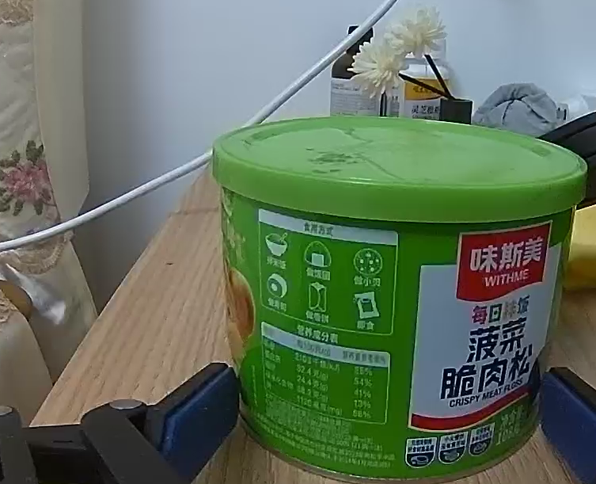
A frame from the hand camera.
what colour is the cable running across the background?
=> The cable is white.
How far is it from the green meat-floss can near 397,297 over to the spot at pixel 585,10? (in cm) Digits only.
=> 42.3
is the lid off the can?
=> No, it's on.
Judge whether the green meat-floss can near 397,297 lies more than 5cm away from the camera. Yes or no?
=> Yes.
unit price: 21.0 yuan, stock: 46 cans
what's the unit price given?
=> 21.0 yuan
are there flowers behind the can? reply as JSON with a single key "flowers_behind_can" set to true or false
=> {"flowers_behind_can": true}
From where this photo was taken, how far away is the spot at pixel 585,10? (in cm) Digits only.
=> 41.8
